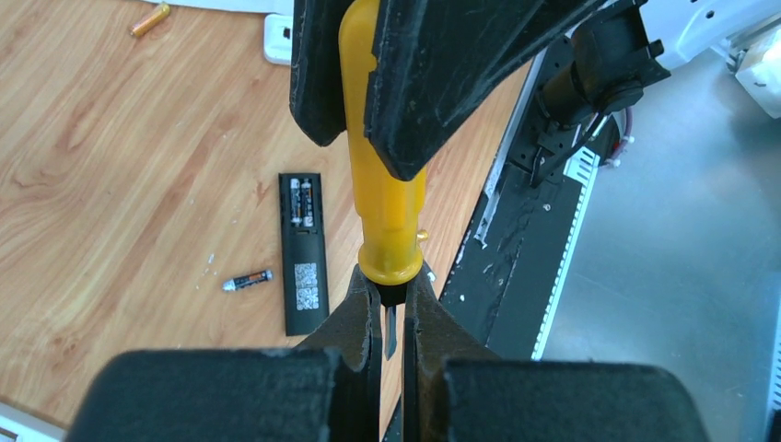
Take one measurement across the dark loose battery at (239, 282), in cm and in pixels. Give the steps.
Actual size ≈ 4.4 cm
Endpoints: (222, 288), (272, 273)
Apparent size = √((272 − 222)² + (288 − 273)²) = 52 px
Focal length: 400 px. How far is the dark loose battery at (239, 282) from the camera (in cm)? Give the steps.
Depth = focal length × actual size ÷ apparent size = 400 × 4.4 ÷ 52 = 33.8 cm
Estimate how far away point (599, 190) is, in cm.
49.0
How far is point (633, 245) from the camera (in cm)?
49.0
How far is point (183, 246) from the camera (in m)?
0.35
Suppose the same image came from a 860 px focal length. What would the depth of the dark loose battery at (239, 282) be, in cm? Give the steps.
Depth = focal length × actual size ÷ apparent size = 860 × 4.4 ÷ 52 = 72.8 cm
